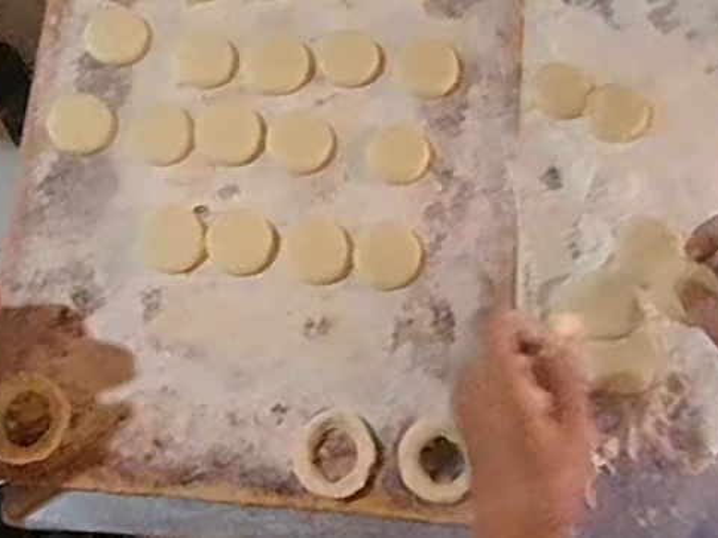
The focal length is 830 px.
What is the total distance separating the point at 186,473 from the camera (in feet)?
2.08

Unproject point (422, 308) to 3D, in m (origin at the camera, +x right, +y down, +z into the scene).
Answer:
(0.051, 0.032, 0.671)

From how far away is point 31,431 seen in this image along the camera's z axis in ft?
2.09

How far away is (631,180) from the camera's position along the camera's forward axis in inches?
27.34

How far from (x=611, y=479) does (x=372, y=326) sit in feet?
0.70

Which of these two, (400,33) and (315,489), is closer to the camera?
(315,489)

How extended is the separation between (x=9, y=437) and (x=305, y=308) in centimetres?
25.1

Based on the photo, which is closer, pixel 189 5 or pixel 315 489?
pixel 315 489

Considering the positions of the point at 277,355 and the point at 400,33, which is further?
the point at 400,33

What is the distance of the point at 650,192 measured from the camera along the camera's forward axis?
68.9cm

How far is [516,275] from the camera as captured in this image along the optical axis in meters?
0.69

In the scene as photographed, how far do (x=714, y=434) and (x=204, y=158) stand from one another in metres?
0.46

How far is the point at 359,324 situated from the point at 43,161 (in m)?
0.30

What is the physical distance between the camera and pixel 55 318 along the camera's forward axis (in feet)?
2.17

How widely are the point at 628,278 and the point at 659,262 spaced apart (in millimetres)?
27

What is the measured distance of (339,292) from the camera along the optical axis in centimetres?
67.3

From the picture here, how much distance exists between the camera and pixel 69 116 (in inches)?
27.63

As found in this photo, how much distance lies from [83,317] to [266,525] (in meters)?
0.22

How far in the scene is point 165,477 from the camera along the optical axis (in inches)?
25.00

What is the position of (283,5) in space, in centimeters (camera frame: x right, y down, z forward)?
(-6.7, -23.3, 73.3)

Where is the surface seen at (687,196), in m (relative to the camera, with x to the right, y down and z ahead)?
(0.264, -0.058, 0.686)
